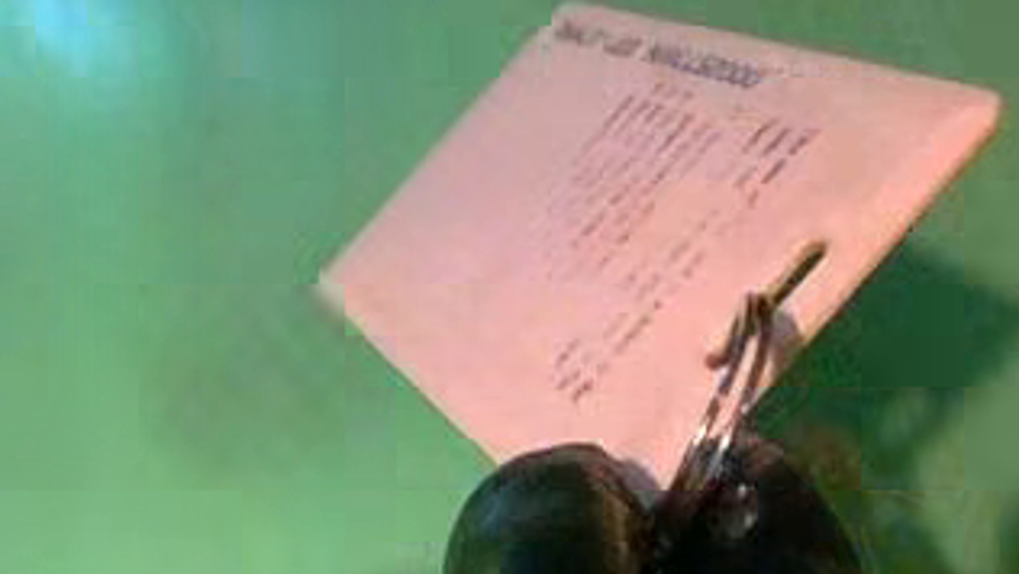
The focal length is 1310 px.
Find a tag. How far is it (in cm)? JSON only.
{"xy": [556, 275], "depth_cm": 13.5}
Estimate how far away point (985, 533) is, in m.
0.14
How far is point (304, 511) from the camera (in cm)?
17.0
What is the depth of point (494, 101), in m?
0.16
